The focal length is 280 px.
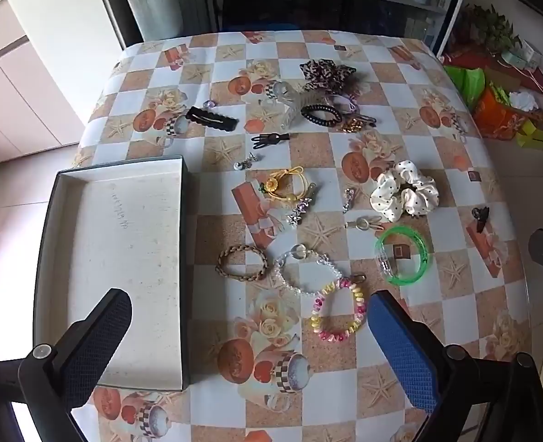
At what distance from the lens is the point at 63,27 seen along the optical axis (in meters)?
0.423

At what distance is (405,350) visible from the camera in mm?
81

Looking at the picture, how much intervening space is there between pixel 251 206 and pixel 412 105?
1.162ft

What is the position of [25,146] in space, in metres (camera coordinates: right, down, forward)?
(-1.163, -0.345, 0.934)

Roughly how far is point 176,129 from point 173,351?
0.326 m

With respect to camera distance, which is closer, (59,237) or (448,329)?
(448,329)

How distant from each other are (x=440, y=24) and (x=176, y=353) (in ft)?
4.412

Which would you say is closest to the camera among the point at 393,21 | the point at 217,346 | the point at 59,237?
the point at 217,346

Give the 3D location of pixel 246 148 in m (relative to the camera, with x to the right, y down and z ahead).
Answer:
(-0.035, -0.105, 0.400)

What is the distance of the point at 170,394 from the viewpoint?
0.269 metres

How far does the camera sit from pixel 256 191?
372 mm

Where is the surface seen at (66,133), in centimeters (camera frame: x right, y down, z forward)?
(-87.1, -36.8, 93.4)

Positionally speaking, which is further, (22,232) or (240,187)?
(22,232)

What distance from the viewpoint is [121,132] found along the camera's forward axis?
410 millimetres

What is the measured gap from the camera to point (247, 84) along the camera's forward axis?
0.456m

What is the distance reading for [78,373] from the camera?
62 mm

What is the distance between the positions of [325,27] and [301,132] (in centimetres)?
77.2

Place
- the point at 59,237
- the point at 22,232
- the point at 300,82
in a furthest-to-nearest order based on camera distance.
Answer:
1. the point at 22,232
2. the point at 300,82
3. the point at 59,237

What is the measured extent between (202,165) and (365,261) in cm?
25.6

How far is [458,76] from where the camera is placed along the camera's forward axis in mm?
916

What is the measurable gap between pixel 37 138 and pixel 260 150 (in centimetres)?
118.8

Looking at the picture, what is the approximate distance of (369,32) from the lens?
87.9 centimetres

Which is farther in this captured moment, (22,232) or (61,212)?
(22,232)
